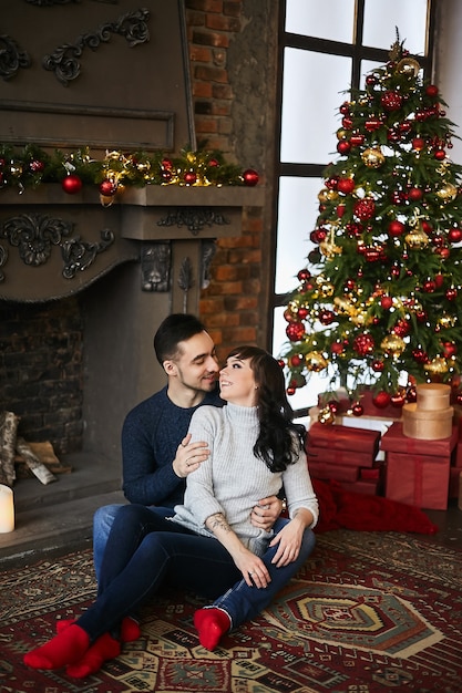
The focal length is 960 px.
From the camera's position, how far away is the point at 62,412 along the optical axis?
457 centimetres

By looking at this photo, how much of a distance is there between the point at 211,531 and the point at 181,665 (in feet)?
1.34

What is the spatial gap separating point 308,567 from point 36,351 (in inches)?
65.3

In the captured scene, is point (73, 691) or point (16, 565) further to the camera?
point (16, 565)

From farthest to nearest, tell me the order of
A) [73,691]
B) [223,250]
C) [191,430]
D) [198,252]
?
[223,250] → [198,252] → [191,430] → [73,691]

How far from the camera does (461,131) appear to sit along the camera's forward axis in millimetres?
6414

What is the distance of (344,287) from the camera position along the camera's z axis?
463 cm

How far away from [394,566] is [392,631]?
59 cm

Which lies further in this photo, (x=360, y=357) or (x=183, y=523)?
(x=360, y=357)

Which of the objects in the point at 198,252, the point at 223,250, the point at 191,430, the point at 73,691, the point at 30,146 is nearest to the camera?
the point at 73,691

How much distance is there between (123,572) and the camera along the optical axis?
2771 millimetres

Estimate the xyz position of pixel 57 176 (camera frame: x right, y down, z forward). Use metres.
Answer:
(-0.68, -0.66, 3.74)

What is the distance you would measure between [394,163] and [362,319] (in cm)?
79

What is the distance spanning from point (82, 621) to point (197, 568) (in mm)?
413

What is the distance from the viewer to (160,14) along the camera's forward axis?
4191 millimetres

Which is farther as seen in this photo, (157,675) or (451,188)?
(451,188)

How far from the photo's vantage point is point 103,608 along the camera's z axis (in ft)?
8.79

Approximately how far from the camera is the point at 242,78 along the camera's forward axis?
16.5 feet

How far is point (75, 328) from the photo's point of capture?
4.55 meters

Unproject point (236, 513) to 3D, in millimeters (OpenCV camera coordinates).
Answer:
(17, 522, 3010)

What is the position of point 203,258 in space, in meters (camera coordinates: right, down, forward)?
(-0.12, -0.40, 4.32)

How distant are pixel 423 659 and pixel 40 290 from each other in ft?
6.76

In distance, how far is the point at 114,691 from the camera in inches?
102
